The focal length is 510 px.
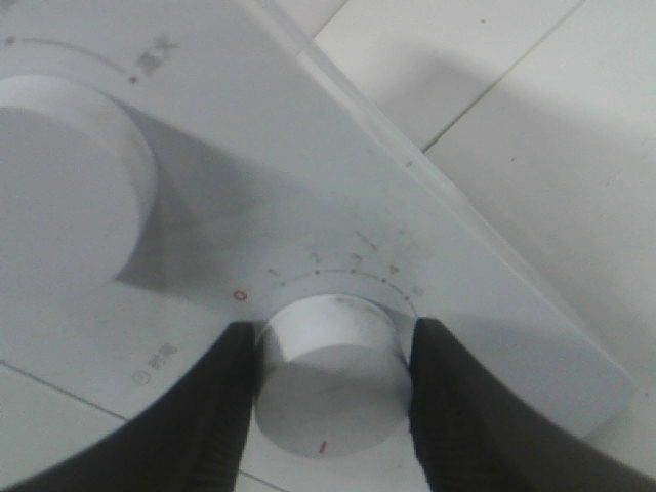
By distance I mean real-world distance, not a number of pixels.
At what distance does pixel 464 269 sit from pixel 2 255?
0.10 m

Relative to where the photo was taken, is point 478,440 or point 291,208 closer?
point 478,440

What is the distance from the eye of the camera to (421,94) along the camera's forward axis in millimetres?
458

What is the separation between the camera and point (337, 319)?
4.24 inches

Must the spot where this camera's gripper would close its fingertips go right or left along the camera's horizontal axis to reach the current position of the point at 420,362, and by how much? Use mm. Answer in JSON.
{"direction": "right", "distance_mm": 19}

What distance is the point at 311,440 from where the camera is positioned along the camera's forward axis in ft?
0.37

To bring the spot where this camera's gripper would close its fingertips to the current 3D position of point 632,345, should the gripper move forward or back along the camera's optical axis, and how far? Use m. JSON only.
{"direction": "forward", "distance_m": 0.067}

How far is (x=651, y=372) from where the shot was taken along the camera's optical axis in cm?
17.7

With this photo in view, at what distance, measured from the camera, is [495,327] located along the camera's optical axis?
0.443ft

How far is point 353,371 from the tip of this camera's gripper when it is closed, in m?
0.02

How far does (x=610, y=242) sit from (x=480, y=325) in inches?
4.84

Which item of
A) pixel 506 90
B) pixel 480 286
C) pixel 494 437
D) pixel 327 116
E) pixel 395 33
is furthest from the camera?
pixel 395 33

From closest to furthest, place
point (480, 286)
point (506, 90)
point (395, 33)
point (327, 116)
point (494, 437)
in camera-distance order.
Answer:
point (494, 437), point (327, 116), point (480, 286), point (506, 90), point (395, 33)

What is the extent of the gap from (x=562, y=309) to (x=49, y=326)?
127 millimetres

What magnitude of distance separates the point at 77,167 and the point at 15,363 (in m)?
0.06

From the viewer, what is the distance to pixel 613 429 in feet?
0.57

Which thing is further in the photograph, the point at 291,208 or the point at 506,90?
the point at 506,90

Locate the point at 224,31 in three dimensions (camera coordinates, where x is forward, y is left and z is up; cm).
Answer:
(9.3, 1.9, 3.5)

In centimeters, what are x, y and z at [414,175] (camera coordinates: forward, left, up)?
(11.0, -1.9, 1.1)

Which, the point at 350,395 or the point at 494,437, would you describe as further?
the point at 350,395

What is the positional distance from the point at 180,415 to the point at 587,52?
341 millimetres

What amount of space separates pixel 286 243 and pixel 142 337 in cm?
4.1

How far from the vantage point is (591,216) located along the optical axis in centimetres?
23.9

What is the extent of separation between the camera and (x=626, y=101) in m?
0.27

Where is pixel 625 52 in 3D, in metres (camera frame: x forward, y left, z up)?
(0.300, -0.173, 0.101)

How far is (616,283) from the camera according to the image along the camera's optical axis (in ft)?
0.68

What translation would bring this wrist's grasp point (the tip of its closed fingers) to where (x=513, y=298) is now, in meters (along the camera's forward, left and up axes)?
(0.012, -0.047, 0.013)
